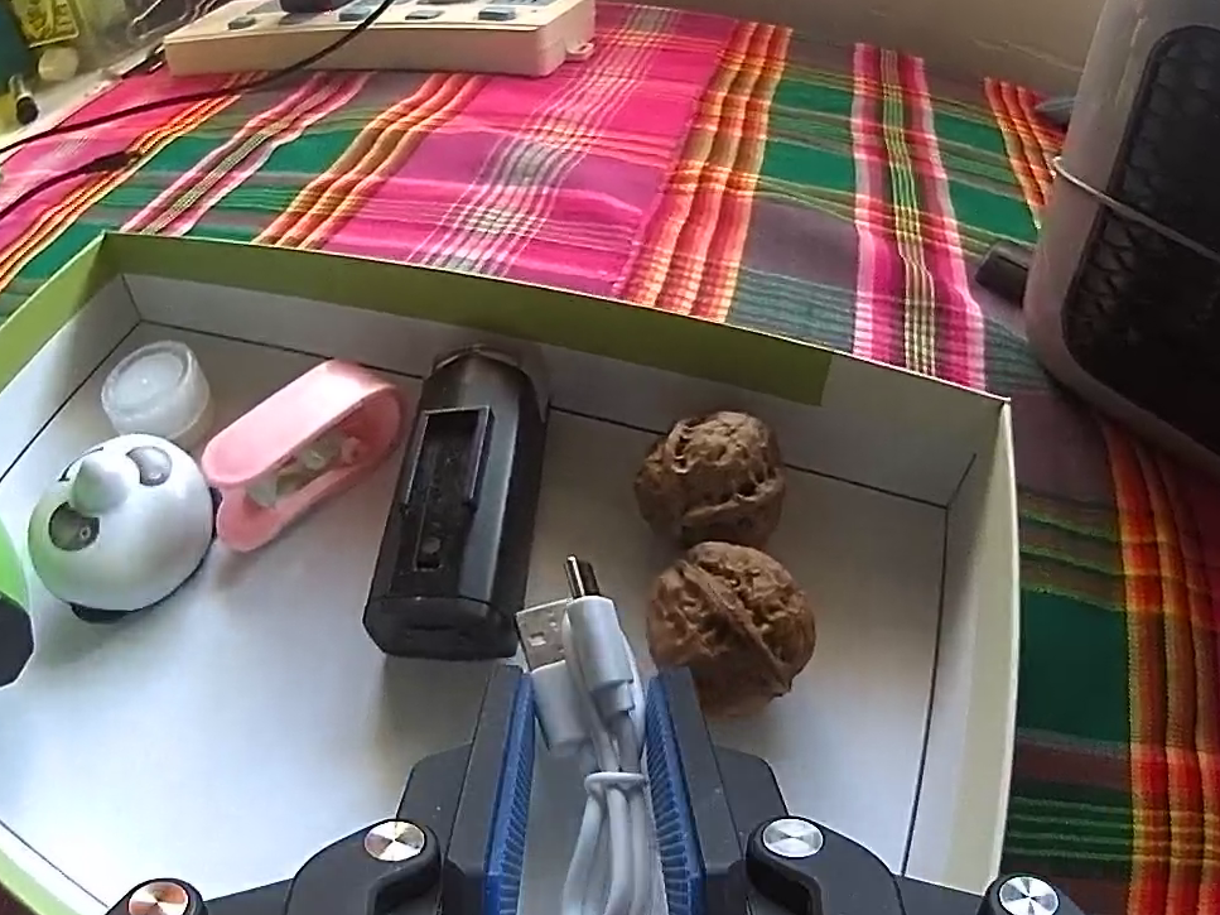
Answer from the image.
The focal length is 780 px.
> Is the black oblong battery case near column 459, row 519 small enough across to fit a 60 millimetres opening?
yes
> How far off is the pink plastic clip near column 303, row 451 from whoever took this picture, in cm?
roughly 15.5 centimetres
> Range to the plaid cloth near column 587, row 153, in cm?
roughly 26.7 centimetres
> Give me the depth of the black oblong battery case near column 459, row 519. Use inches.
roughly 5.5 inches
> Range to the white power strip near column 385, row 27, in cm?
roughly 32.5 centimetres
